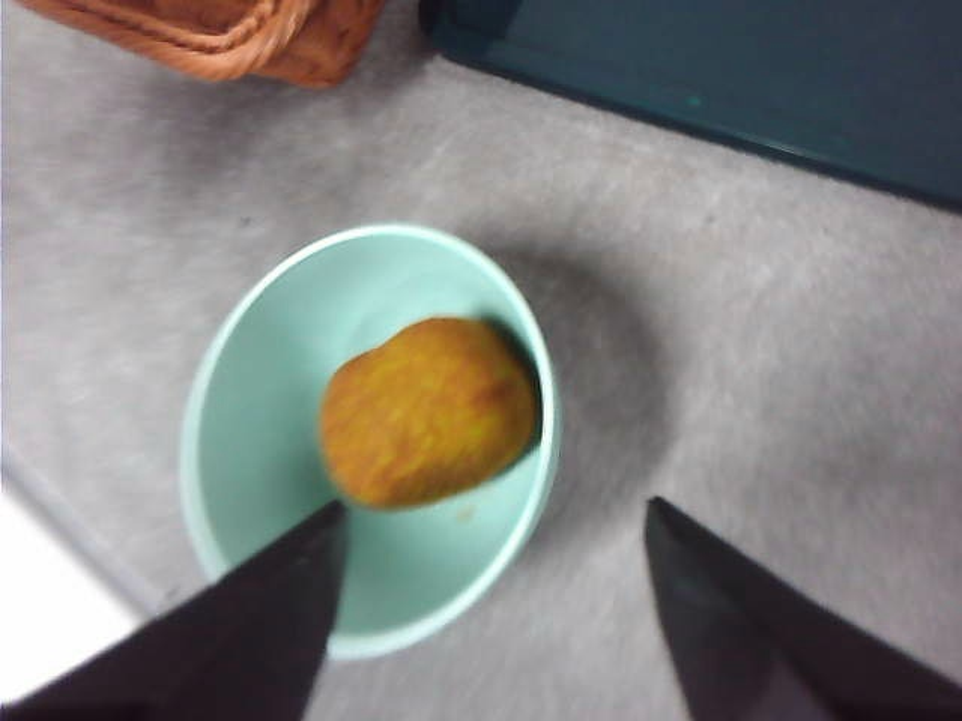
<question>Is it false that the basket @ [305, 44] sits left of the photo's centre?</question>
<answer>no</answer>
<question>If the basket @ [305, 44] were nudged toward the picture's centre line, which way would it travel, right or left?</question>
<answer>right</answer>
